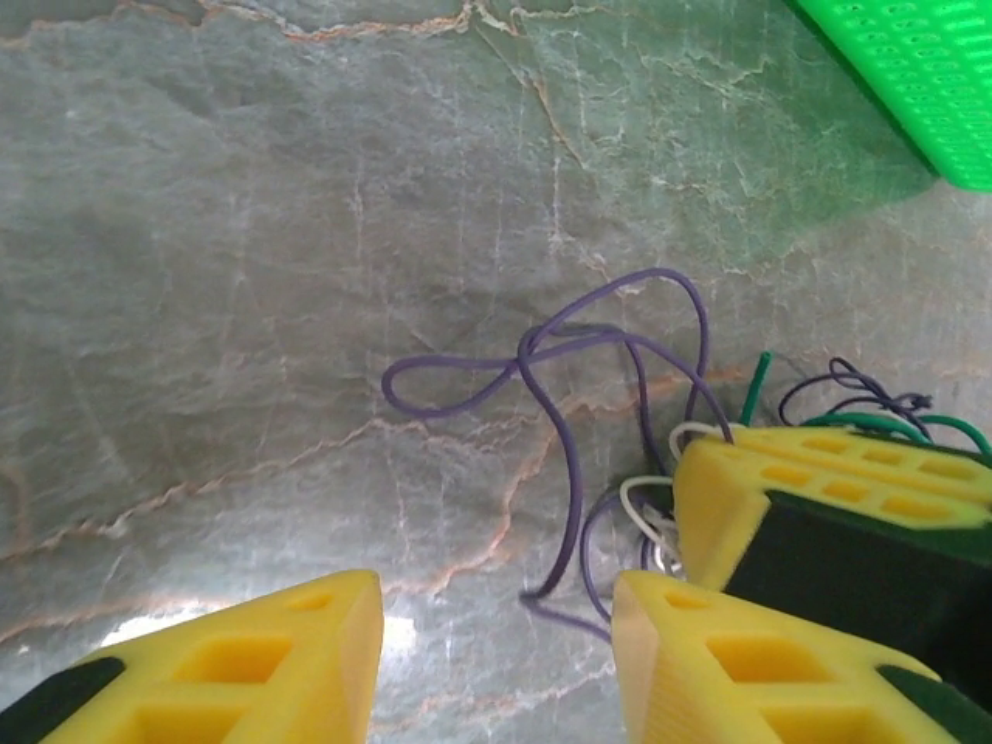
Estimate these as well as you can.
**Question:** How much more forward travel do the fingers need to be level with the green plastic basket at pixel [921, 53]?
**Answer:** 13.2 centimetres.

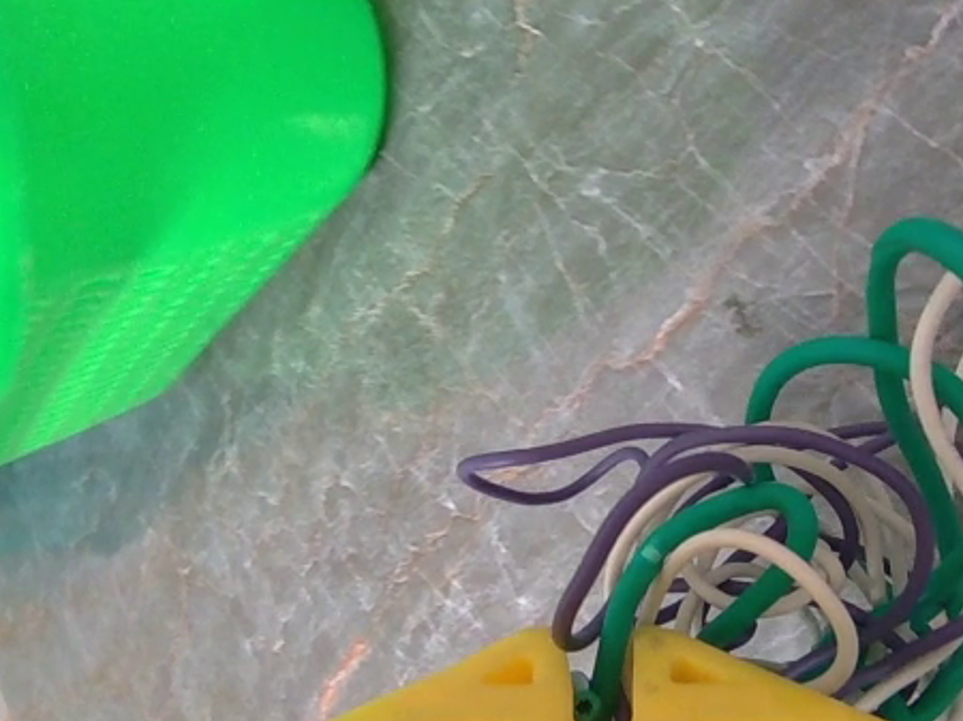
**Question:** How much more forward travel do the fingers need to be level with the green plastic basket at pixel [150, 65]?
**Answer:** 7.4 centimetres.

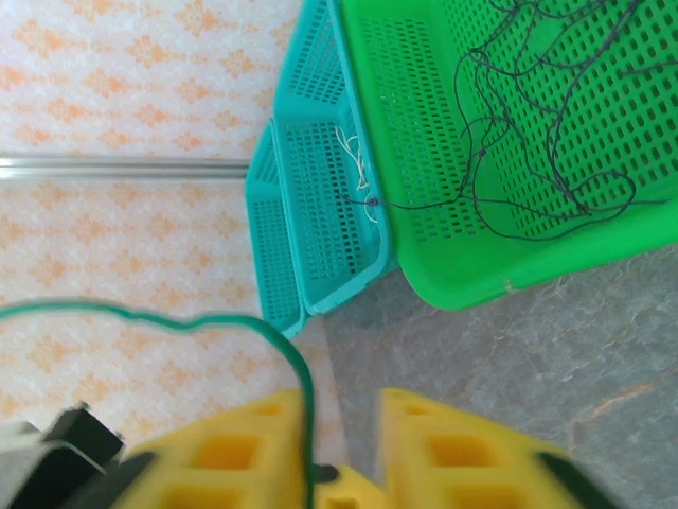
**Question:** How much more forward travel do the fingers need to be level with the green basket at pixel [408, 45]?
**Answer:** 39.8 centimetres.

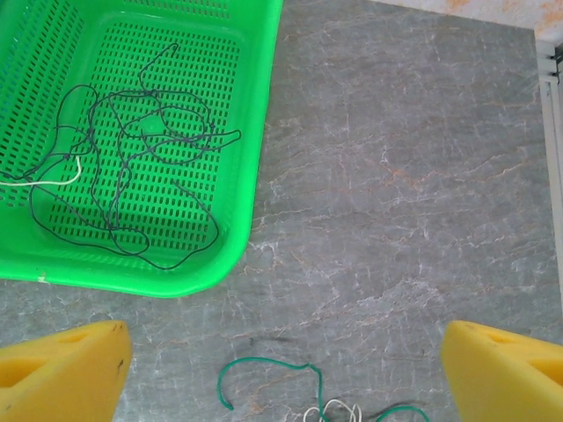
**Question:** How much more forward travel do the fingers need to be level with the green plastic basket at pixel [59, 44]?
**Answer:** 34.8 centimetres.

